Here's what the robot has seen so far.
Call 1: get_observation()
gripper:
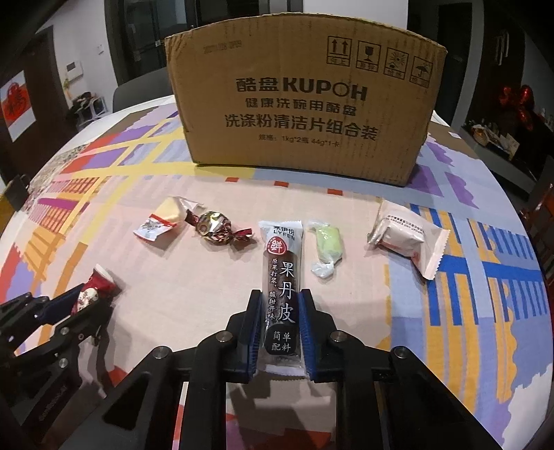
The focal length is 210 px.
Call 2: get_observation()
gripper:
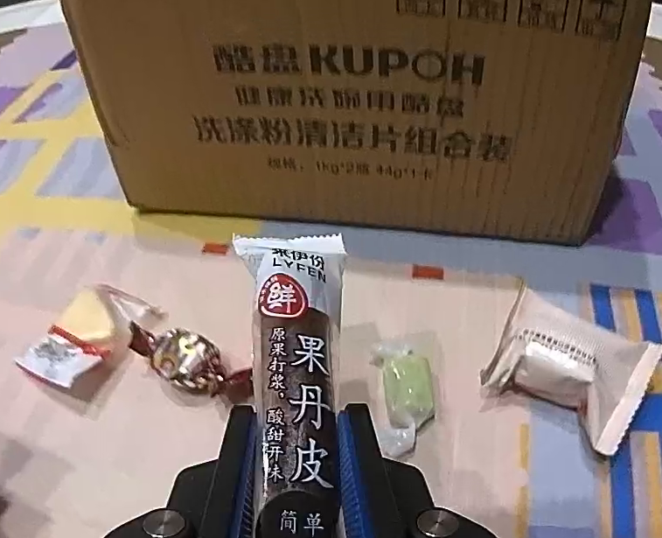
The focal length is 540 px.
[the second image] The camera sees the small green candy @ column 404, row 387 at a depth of 18.9 cm.
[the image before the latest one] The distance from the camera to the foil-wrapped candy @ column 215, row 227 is 14.6 cm.
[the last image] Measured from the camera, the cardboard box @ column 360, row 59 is 18.8 cm away.
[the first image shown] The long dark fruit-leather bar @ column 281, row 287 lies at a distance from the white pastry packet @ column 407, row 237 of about 8.8 cm.
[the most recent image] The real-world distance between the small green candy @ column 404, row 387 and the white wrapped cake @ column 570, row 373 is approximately 5.9 cm.
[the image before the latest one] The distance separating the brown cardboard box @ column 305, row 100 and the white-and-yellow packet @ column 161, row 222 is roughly 15.3 cm.
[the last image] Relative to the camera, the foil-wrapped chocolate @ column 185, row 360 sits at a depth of 19.3 cm.
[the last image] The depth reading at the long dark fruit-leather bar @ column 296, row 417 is 10.8 cm.
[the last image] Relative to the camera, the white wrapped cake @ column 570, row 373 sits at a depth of 16.8 cm.
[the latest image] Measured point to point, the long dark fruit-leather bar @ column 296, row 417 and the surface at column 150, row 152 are 17.5 cm apart.
